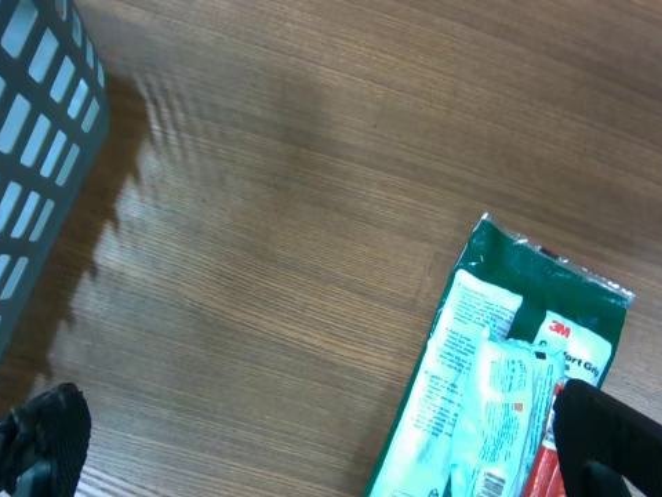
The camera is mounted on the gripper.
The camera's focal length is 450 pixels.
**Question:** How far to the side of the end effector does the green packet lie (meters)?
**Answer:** Right 0.145 m

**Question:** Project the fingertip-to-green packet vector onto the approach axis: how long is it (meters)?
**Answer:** 0.205 m

